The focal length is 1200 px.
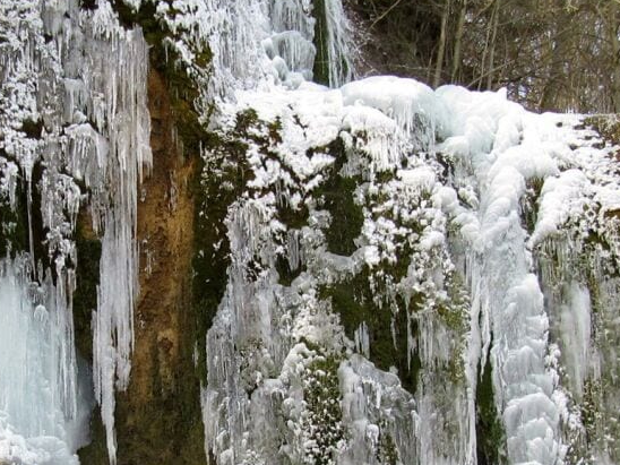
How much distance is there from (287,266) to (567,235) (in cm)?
249

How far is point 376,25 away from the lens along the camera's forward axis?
16455 mm

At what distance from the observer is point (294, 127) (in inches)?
411

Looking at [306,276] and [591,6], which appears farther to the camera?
[591,6]

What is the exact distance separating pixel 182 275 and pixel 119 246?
58 centimetres

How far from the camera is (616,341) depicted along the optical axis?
34.2ft

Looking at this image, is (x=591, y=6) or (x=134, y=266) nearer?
(x=134, y=266)

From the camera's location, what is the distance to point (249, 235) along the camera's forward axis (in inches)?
396

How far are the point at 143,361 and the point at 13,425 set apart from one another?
46.4 inches

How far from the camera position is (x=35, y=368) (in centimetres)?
956

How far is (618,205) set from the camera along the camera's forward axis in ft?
35.3

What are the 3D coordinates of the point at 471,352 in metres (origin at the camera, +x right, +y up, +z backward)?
(1.34, -1.00, -10.10)

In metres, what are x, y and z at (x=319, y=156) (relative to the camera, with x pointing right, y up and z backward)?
(0.08, 0.65, -10.37)

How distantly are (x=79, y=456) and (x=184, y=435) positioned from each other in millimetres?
870

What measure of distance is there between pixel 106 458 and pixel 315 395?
1.76 metres

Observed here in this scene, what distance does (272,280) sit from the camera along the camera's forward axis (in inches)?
394

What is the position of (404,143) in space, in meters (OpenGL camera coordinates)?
(0.82, 0.78, -10.58)

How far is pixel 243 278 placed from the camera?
9.96m

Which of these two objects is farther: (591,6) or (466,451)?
(591,6)

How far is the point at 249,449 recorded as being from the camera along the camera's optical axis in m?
9.58

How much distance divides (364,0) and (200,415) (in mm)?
8361
